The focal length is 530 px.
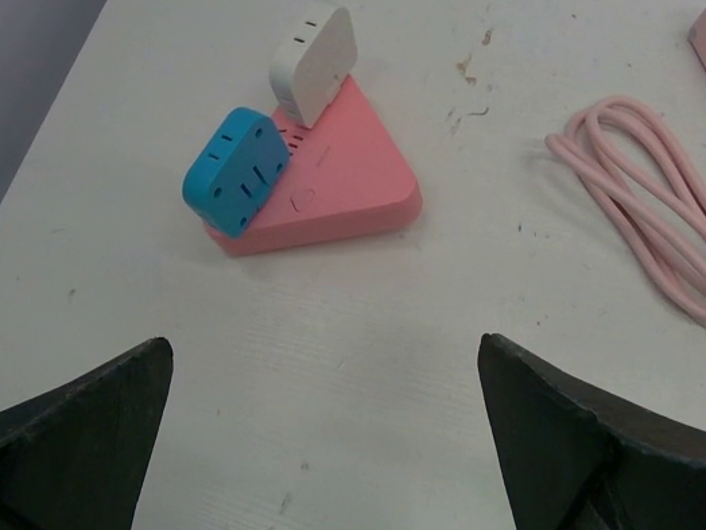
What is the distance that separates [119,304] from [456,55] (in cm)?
29.6

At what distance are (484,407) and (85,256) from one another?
0.279 meters

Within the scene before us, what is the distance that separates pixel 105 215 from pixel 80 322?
0.077 m

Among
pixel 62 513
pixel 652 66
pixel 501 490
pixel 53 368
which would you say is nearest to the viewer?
pixel 62 513

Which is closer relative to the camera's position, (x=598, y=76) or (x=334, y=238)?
(x=334, y=238)

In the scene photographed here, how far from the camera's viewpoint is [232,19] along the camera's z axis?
412 millimetres

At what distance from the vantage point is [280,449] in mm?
311

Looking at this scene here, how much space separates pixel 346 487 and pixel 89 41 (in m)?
0.387

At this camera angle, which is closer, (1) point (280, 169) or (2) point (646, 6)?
(1) point (280, 169)

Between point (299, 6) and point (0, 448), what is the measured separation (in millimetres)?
408

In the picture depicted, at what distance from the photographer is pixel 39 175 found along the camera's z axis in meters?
0.380

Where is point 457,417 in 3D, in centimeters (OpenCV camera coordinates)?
(6.1, 9.0, 31.0)

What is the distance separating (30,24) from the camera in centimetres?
40.7

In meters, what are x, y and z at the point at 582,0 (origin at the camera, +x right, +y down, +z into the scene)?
(0.176, -0.203, 0.396)

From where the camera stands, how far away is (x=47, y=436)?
3.36 inches

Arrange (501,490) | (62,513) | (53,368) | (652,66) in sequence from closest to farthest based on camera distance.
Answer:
(62,513) → (501,490) → (53,368) → (652,66)

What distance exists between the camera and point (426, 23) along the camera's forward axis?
15.67 inches

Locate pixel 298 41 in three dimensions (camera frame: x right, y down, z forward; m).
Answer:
(-0.030, -0.123, 0.287)

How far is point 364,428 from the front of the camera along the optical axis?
311mm

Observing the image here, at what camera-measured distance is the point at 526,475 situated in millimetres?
113

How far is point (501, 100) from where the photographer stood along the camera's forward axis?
373 millimetres

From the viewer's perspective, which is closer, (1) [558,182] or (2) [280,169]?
(2) [280,169]

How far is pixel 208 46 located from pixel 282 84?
0.155 meters
